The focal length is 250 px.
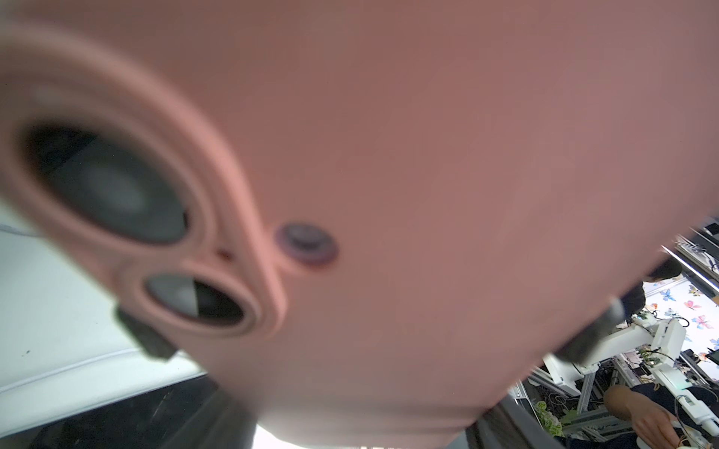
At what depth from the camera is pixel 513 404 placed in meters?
0.07

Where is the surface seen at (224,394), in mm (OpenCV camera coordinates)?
(-38, 46, 72)

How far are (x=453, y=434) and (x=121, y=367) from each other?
28.1 cm

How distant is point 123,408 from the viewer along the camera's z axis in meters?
0.20

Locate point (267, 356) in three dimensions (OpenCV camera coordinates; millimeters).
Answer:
(-21, 29, 58)

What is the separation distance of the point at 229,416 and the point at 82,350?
247mm

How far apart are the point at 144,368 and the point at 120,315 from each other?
0.828 ft

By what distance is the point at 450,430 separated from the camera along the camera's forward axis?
0.247 feet

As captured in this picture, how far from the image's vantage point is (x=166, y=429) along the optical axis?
21.1 cm

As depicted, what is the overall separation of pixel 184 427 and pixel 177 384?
230mm

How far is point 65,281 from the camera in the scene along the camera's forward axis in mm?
227

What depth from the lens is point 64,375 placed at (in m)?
0.20

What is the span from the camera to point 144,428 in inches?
8.02

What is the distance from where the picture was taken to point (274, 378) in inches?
2.50

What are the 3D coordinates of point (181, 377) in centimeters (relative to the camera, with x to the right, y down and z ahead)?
(-17.0, 13.8, 24.2)

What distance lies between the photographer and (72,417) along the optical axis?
0.18 metres
